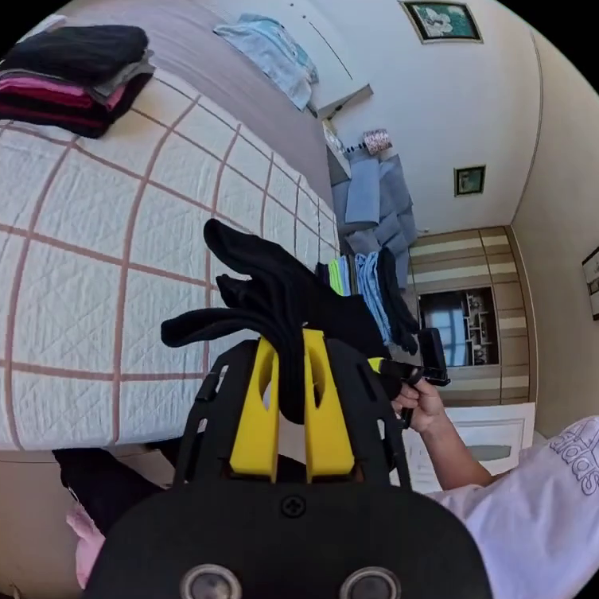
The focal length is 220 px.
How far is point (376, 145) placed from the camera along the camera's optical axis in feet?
5.733

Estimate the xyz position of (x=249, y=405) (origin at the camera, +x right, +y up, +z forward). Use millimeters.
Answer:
(-18, -39, 74)

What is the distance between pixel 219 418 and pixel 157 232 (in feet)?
1.276

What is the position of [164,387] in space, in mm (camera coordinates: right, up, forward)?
(-220, -136, 299)

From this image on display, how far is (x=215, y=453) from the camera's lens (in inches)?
2.19

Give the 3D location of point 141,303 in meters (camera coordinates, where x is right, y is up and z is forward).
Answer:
(-0.247, 0.002, 0.295)

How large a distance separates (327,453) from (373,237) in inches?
105.36

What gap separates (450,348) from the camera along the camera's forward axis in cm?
310.8

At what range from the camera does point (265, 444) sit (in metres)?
0.061

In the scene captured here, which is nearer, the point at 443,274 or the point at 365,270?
the point at 365,270

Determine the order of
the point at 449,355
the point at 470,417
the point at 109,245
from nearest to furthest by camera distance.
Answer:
the point at 109,245 < the point at 470,417 < the point at 449,355

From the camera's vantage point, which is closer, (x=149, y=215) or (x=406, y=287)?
(x=149, y=215)

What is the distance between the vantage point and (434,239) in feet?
11.248

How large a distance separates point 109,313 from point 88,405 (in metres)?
0.135

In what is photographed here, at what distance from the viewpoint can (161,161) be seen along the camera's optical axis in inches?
14.04

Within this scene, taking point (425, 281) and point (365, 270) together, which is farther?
point (425, 281)

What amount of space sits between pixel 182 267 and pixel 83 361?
0.768 ft

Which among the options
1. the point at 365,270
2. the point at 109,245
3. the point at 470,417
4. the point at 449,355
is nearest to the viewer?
the point at 109,245

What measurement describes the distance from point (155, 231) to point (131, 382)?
0.849 feet

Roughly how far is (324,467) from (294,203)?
2.792 feet

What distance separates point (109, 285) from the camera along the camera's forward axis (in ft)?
0.834

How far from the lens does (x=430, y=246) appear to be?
343.8 centimetres

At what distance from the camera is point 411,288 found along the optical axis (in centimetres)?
345.7
